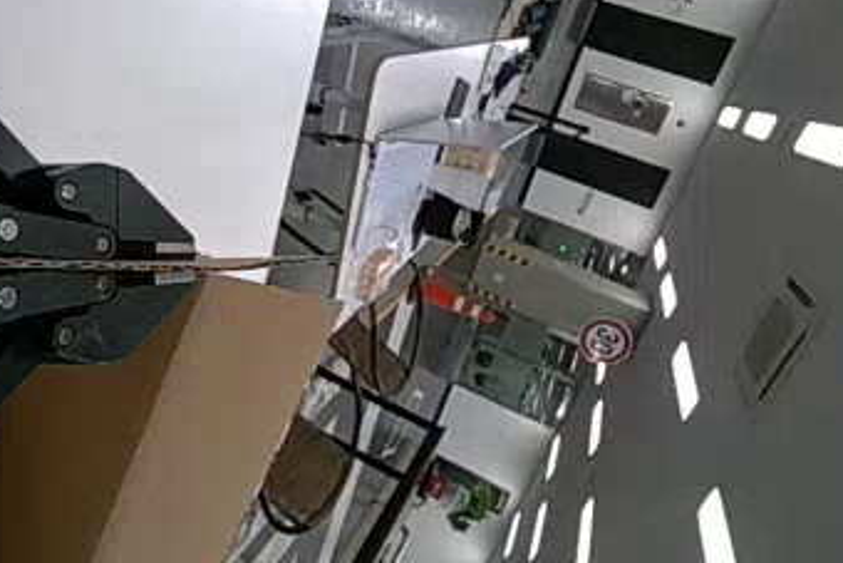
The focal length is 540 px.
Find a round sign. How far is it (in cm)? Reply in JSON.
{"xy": [608, 343], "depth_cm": 481.8}
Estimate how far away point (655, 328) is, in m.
7.17
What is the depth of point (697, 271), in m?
6.37
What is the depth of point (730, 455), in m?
3.73
